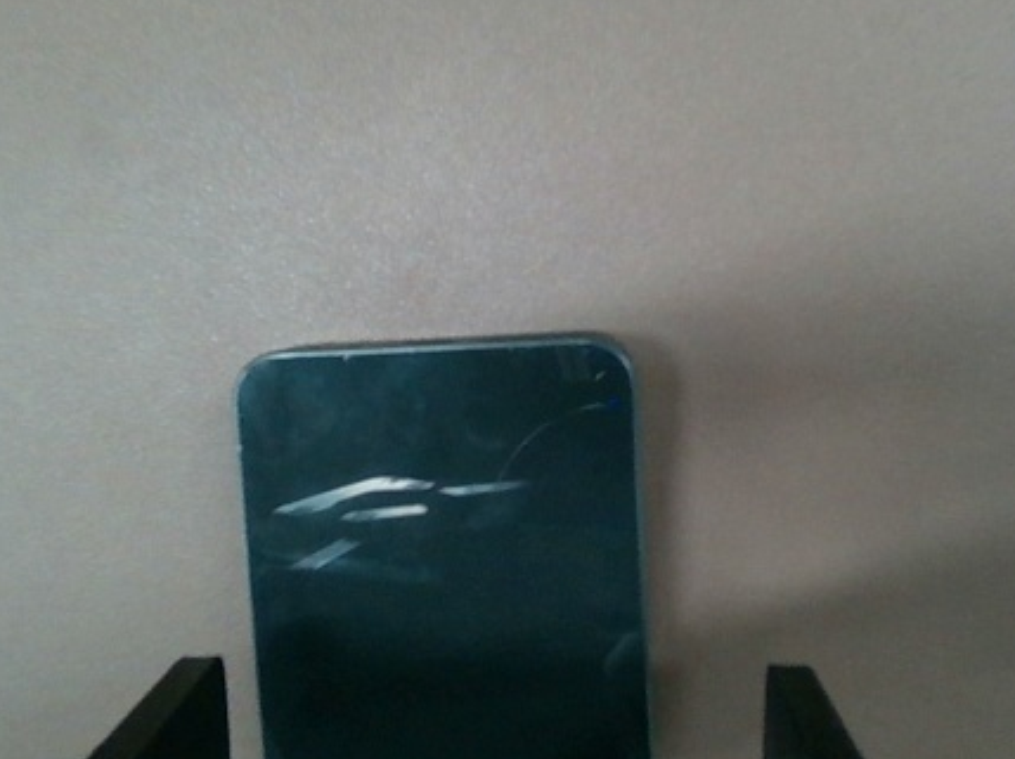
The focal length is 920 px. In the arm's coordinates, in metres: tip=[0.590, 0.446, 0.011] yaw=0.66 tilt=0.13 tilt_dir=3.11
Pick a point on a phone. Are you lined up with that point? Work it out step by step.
Phone: pixel (445, 563)
Where the gripper would land: (507, 679)
Error right in the image ≈ -0.010 m
Error up in the image ≈ 0.021 m
Image right, in the arm's axes = (cos(yaw), sin(yaw)) = (cos(0.66), sin(0.66)) = (0.790, 0.613)
Image up, in the arm's axes = (-sin(yaw), cos(yaw)) = (-0.613, 0.790)
Move = error right * image right + error up * image up = -0.010 * (0.790, 0.613) + 0.021 * (-0.613, 0.790) = (-0.021, 0.010) m
New position = tip + move = (0.590, 0.446) + (-0.021, 0.010) = (0.569, 0.456) m
Distance to move = sqrt((-0.021)^2 + 0.010^2) = 0.023 m
Lined up (within 0.02 m)? 0.023 >= 0.02, so no
